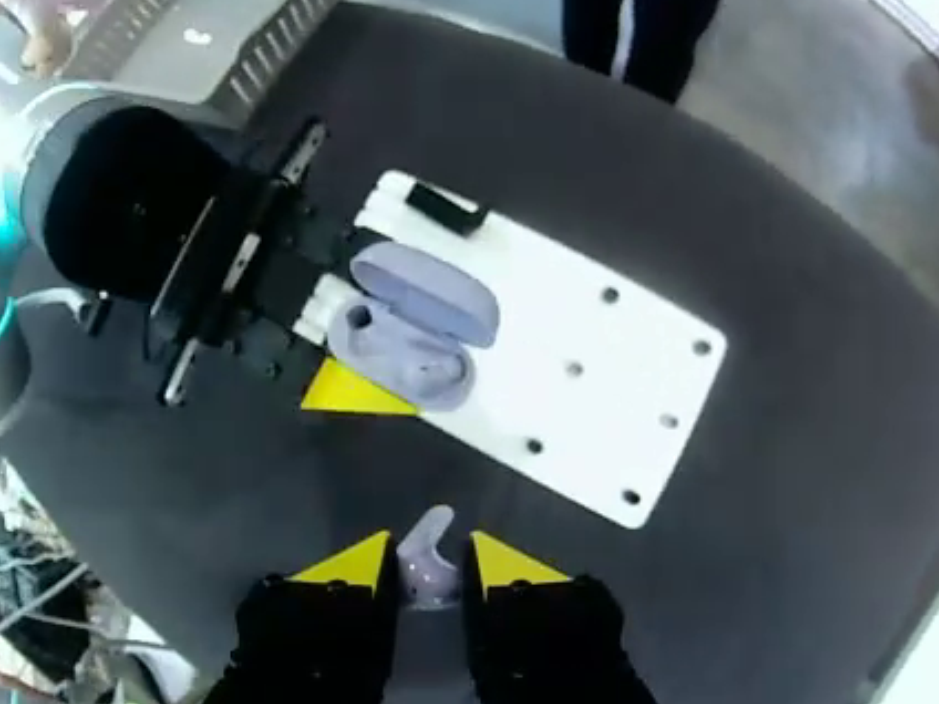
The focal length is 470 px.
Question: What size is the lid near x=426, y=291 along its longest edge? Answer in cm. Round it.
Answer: I make the lid near x=426, y=291 about 5 cm.

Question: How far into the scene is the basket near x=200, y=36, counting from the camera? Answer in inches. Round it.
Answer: That's 16 in.

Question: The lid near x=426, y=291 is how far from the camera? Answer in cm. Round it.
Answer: The depth is 13 cm.

